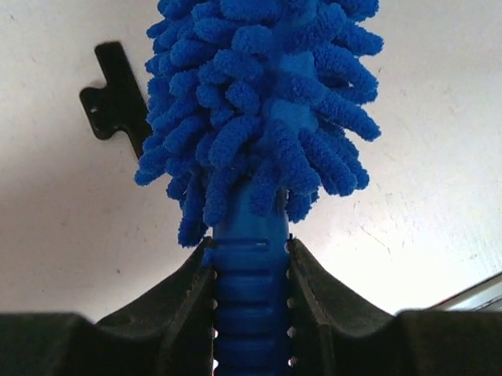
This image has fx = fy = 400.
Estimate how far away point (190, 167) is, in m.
0.125
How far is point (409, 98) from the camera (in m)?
0.318
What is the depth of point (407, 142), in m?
0.315
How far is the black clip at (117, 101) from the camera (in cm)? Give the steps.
True size: about 4.3 cm
Edge pixels: (85, 114), (140, 92)
Apparent size = sqrt((140 - 85)^2 + (114 - 92)^2) = 59 px
Depth = focal length * true size / apparent size = 400 * 4.3 / 59 = 29.2 cm
